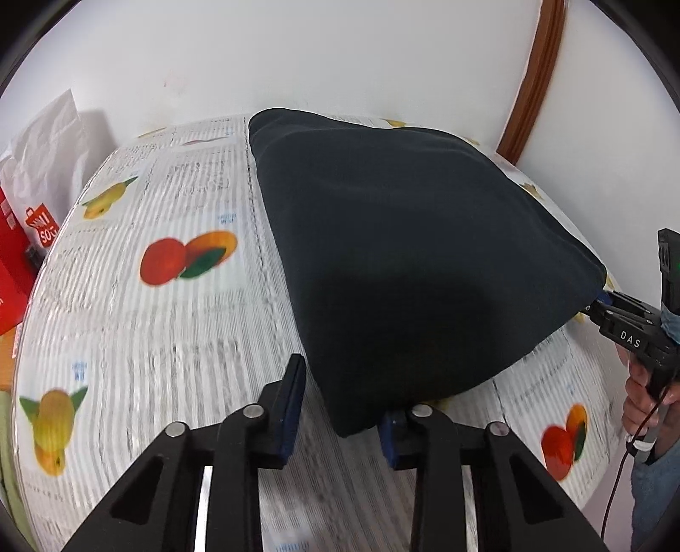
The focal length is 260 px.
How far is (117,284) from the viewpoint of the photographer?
15.3 centimetres

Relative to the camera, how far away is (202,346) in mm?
141

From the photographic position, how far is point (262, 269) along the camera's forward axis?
0.182 meters

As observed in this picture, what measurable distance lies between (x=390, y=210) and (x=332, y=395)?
10.7 cm

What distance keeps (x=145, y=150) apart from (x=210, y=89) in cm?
17.7

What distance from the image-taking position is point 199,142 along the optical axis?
304 mm

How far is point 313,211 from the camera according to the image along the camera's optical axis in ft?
0.466

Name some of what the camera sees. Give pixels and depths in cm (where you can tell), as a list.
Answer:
- wall (340, 55)
- white bag (46, 161)
- desk (140, 339): 13.3 cm
- folded dark garment (417, 263)

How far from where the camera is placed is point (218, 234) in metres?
0.198

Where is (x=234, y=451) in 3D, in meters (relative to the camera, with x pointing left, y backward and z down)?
(0.028, -0.058, 0.043)

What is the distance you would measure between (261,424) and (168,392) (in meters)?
0.089

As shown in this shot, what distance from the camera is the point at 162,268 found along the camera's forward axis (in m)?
0.169

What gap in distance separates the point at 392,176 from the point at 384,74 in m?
0.445

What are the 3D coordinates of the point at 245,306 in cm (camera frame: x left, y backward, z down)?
(5.9, -16.2, 0.8)

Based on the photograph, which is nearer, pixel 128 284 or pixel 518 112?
pixel 128 284

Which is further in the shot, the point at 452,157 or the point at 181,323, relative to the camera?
the point at 452,157

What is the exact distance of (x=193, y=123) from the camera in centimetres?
35.4
